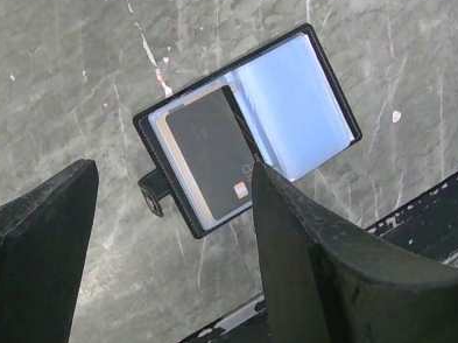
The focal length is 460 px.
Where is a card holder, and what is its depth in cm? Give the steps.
Position in the image: (275, 104)
Edges: (141, 190), (337, 83)
Size in the image = sqrt((337 - 141)**2 + (190 - 83)**2) = 223 px
Real size ~ 17.3 cm
Distance = focal length * real size / size in the image = 460 * 17.3 / 223 = 35.7 cm
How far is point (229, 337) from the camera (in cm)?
34.9
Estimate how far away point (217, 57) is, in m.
0.343
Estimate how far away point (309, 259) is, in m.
0.077
